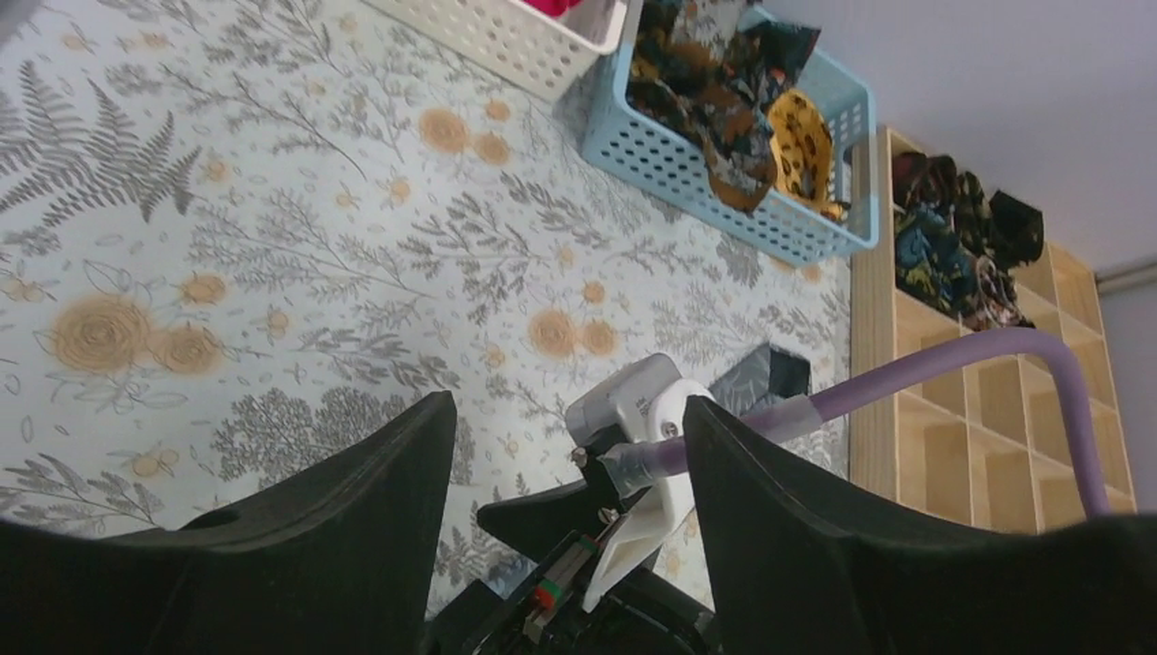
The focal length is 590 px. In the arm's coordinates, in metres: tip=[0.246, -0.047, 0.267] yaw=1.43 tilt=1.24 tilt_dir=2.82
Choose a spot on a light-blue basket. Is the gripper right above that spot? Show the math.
Light-blue basket: at (632, 146)
Going straight down, the gripper lands at: (389, 480)
Gap right in the picture ~ 0.160 m
Gap up in the picture ~ 0.271 m
Picture right, in the arm's axes = (cos(yaw), sin(yaw)) = (cos(1.43), sin(1.43)) = (0.140, 0.990)
Picture up, in the arm's axes = (-sin(yaw), cos(yaw)) = (-0.990, 0.140)
Move = gap right * picture right + gap up * picture up = 0.160 * (0.140, 0.990) + 0.271 * (-0.990, 0.140) = (-0.246, 0.196) m
New position = tip + move = (0.246, -0.047) + (-0.246, 0.196) = (0.000, 0.149) m
Length of the move = sqrt((-0.246)**2 + 0.196**2) = 0.315 m
Lined up (within 0.02 m)? 0.315 >= 0.02, so no
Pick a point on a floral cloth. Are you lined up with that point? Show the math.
Floral cloth: at (319, 238)
Going straight down, the gripper lands at: (389, 480)
Gap right in the picture ~ -0.061 m
Gap up in the picture ~ 0.156 m
Picture right, in the arm's axes = (cos(yaw), sin(yaw)) = (cos(1.43), sin(1.43)) = (0.140, 0.990)
Picture up, in the arm's axes = (-sin(yaw), cos(yaw)) = (-0.990, 0.140)
Move = gap right * picture right + gap up * picture up = -0.061 * (0.140, 0.990) + 0.156 * (-0.990, 0.140) = (-0.163, -0.039) m
New position = tip + move = (0.246, -0.047) + (-0.163, -0.039) = (0.083, -0.086) m
Length of the move = sqrt((-0.163)**2 + (-0.039)**2) = 0.168 m
Lined up (within 0.02 m)? 0.168 >= 0.02, so no
